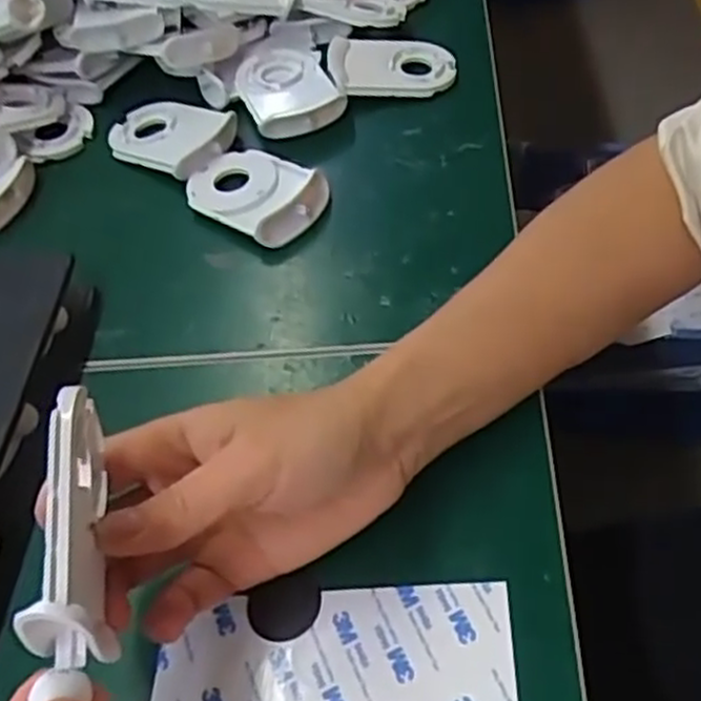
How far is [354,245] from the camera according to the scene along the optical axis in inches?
17.67

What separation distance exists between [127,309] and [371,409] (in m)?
0.19

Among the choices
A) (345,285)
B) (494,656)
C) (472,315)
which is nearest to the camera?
(494,656)

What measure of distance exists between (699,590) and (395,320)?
0.878 feet

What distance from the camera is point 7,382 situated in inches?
14.93

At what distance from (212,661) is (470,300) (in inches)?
7.05

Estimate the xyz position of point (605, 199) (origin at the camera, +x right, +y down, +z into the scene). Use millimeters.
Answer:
(123, -73, 370)

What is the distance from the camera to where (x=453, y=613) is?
31.3 centimetres

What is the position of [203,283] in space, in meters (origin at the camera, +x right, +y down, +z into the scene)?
(-0.081, -0.038, 0.449)

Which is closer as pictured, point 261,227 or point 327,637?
point 327,637

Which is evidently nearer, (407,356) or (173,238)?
(407,356)

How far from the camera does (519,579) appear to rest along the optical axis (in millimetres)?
317

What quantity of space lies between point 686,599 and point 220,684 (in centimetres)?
31.2

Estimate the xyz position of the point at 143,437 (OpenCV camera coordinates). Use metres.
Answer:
(-0.075, 0.032, 0.301)

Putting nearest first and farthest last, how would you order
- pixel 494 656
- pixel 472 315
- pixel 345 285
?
pixel 494 656, pixel 472 315, pixel 345 285

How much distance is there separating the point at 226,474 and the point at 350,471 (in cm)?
4.6

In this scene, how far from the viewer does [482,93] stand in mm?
524

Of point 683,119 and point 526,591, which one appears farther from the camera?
point 683,119

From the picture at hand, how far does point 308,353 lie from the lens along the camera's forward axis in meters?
0.40

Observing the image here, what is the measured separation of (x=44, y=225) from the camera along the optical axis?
0.50 meters

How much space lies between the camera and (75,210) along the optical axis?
0.51 meters

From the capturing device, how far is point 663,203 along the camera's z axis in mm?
362

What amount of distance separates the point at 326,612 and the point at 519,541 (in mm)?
83
